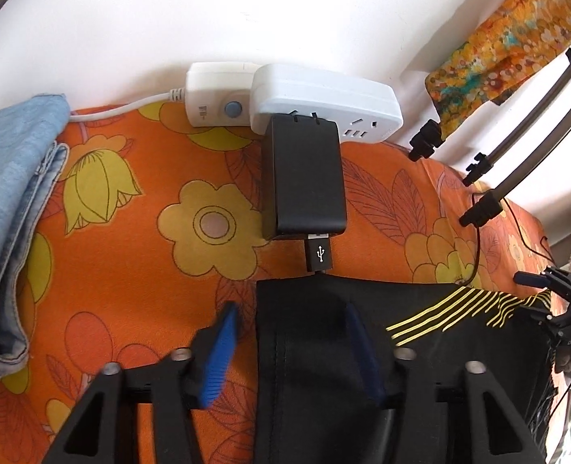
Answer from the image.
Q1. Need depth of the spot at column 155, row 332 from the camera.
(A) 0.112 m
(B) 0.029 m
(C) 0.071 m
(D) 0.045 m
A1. A

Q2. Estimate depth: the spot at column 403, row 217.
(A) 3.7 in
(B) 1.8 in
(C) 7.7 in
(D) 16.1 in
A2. C

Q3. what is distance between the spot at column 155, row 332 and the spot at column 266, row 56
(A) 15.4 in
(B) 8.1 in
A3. B

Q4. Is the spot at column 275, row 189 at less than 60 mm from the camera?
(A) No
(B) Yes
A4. A

